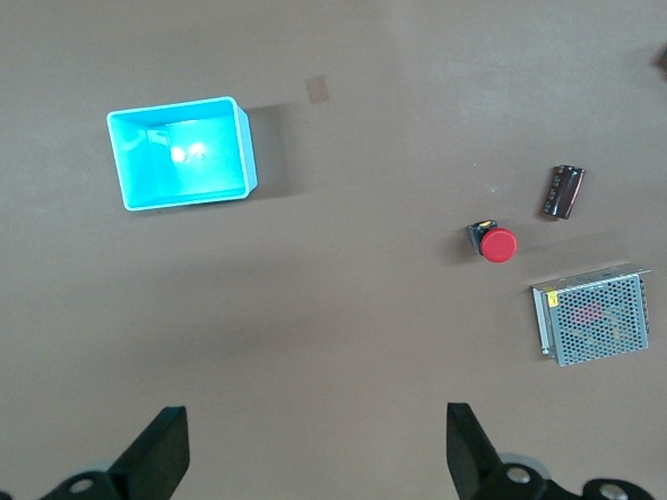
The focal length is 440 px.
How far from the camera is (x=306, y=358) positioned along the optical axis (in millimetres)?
590

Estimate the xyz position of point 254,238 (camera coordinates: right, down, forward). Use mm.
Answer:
(-100, -15, 564)

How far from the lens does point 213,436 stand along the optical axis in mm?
621

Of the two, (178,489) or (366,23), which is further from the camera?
(178,489)

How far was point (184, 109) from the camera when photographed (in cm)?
48.1

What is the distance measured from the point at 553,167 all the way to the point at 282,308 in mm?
383

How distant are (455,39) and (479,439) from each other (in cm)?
49.5

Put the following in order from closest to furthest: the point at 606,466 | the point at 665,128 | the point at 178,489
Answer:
the point at 665,128
the point at 606,466
the point at 178,489

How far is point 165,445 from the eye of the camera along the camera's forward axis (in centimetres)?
13.3

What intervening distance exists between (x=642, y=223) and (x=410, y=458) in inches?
17.07

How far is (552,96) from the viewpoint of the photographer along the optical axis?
50.7 centimetres

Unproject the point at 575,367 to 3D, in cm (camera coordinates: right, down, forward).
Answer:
(32.1, 15.5, 56.7)

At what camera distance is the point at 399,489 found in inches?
24.33

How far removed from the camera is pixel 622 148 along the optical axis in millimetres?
512

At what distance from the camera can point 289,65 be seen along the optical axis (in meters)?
0.522

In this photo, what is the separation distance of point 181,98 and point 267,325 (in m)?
0.304

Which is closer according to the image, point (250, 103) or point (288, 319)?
point (250, 103)

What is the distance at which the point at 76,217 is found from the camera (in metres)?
0.574

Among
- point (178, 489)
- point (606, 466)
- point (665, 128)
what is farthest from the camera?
point (178, 489)

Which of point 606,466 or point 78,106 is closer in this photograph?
point 78,106

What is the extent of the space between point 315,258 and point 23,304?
406 mm

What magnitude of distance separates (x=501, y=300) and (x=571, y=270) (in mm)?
95

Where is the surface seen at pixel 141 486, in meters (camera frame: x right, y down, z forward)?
(-0.052, 0.064, 0.119)
